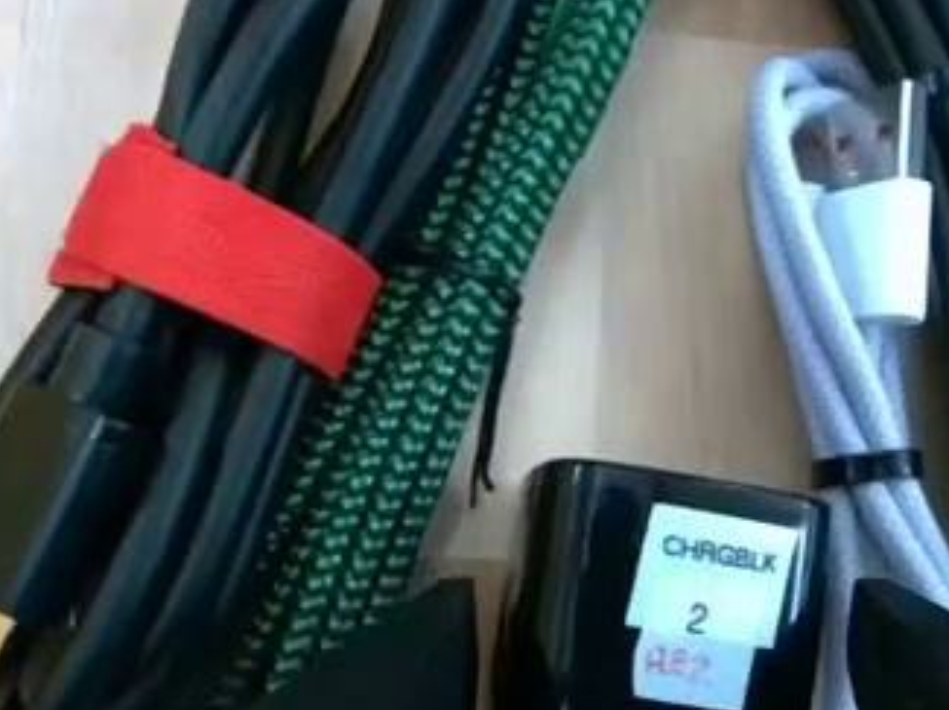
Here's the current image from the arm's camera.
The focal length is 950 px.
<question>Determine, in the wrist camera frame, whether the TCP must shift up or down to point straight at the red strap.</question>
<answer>Up.</answer>
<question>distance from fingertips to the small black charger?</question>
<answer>0.8in.</answer>
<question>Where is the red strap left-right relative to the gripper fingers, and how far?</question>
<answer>Left 1.9in.</answer>
